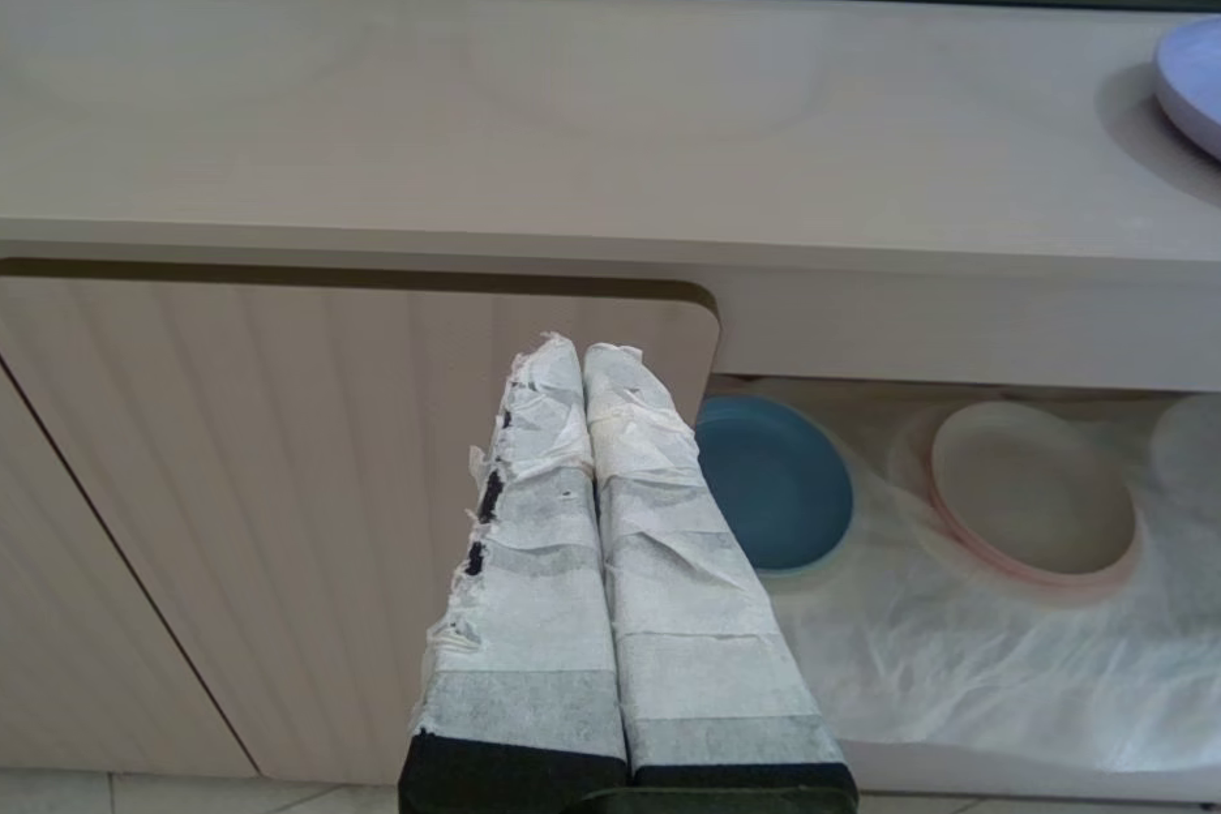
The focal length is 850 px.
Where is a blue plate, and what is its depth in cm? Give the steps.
Pixel: (772, 463)
Edges: (732, 397), (821, 556)
Apparent size = √((821 − 732)² + (556 − 397)²) = 182 px
Real size ≈ 18.3 cm
Depth = focal length × real size ÷ apparent size = 850 × 18.3 ÷ 182 = 85.5 cm
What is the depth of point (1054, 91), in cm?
51.3
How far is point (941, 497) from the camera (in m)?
0.803
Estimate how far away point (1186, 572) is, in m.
0.791
